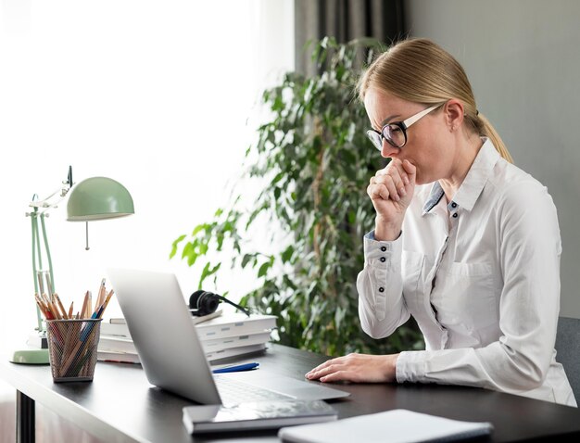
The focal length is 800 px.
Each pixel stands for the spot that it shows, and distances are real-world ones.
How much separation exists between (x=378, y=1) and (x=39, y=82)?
1.42 meters

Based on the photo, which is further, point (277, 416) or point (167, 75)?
point (167, 75)

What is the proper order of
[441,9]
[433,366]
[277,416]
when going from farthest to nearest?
[441,9]
[433,366]
[277,416]

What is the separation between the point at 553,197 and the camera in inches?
101

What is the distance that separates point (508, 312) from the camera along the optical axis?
4.73 ft

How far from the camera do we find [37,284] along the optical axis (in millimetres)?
1946

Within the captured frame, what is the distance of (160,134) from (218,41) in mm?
447

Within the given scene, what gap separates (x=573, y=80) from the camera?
8.05 feet

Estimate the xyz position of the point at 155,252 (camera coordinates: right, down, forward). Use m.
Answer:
(-0.49, 0.11, 2.88)

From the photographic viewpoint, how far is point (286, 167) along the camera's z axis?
9.18 feet

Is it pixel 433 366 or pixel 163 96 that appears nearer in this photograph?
pixel 433 366

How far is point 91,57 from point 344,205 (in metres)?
1.02

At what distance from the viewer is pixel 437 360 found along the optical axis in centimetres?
138

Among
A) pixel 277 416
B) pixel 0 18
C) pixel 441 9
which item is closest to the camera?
pixel 277 416

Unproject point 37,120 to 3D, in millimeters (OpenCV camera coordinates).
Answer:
(-841, -338, 2664)

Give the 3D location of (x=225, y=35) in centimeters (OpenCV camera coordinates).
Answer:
(-25, -72, 308)

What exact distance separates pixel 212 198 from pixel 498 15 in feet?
3.99

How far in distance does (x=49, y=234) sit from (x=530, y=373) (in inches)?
71.0

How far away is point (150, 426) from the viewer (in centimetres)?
109

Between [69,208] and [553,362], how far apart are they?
1.03 metres

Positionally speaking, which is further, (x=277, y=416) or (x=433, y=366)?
(x=433, y=366)

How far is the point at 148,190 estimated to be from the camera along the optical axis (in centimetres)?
288

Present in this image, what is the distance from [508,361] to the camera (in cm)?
139
